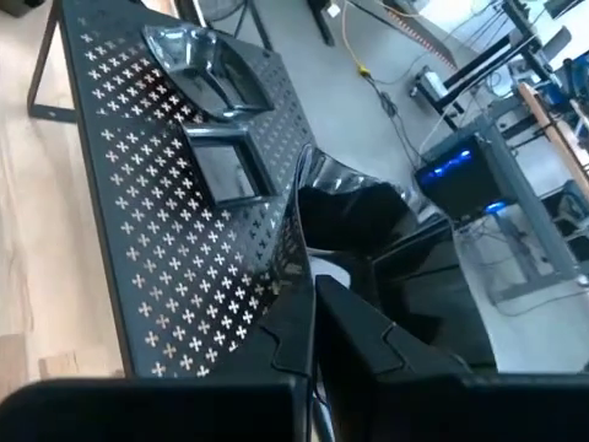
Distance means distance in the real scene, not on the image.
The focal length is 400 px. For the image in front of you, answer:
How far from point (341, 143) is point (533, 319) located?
1.926 m

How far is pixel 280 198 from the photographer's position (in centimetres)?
32.2

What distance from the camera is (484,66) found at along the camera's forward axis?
3422mm

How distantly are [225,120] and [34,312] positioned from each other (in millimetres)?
202

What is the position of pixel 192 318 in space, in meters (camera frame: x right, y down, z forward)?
(-0.058, 0.055, 0.225)

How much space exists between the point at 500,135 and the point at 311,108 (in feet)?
4.064

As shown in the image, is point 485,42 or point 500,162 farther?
point 485,42

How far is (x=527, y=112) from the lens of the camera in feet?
9.183

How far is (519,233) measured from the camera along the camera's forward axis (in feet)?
9.432

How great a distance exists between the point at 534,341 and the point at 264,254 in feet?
10.126

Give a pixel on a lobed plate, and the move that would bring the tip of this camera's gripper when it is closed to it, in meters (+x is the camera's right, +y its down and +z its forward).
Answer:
[201,59], offset (-0.077, -0.140, 0.188)

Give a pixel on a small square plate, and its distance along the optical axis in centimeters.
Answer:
[230, 166], 28.7 centimeters

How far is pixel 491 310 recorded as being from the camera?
2.577m

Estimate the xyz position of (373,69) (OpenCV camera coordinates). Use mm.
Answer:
(628, -1211, 3211)

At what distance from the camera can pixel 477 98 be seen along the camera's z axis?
3800 mm

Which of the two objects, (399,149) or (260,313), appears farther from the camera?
(399,149)

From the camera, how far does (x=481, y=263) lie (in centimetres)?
274.0

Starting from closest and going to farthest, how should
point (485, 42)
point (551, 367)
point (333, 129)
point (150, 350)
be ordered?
point (150, 350)
point (333, 129)
point (551, 367)
point (485, 42)

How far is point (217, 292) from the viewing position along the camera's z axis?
0.804 feet
